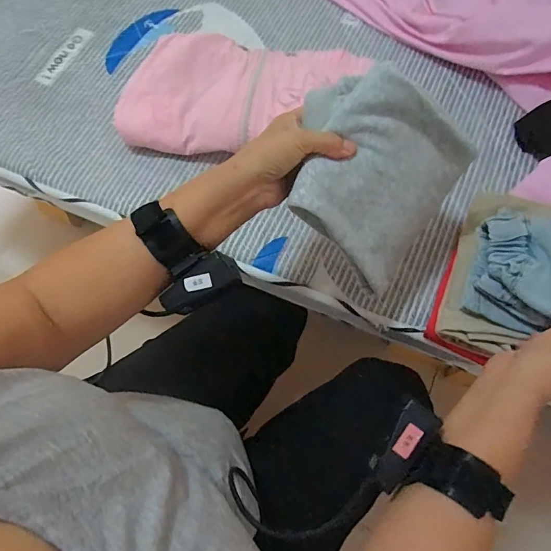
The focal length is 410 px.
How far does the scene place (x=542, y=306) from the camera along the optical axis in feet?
1.24

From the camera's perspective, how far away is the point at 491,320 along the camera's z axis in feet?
1.38

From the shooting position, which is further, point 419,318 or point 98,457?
point 419,318

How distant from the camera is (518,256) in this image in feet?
1.33

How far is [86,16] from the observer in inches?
28.55

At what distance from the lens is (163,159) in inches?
23.49

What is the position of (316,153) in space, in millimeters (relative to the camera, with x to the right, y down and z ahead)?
(35, -106, 362)

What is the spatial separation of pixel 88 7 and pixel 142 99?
298 mm

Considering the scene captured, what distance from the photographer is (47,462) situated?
0.23 meters

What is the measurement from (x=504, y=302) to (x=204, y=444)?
1.092 feet

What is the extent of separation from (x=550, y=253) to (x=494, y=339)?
0.329ft

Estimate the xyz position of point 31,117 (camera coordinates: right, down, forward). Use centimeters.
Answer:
(-35.9, -23.2, 62.5)

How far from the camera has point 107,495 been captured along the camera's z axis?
0.24 m

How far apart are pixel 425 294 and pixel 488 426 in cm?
22.0

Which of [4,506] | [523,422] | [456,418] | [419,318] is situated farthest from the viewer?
[419,318]

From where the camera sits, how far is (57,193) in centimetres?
57.9

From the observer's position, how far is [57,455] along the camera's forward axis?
232mm

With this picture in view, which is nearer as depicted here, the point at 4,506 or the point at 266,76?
the point at 4,506

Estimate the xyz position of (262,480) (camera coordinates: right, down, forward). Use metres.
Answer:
(-0.015, 0.239, 0.477)

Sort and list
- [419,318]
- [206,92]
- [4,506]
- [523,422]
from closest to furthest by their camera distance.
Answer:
[4,506] < [523,422] < [419,318] < [206,92]

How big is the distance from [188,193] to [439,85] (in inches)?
19.03

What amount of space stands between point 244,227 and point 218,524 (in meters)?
0.35

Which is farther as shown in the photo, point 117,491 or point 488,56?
point 488,56
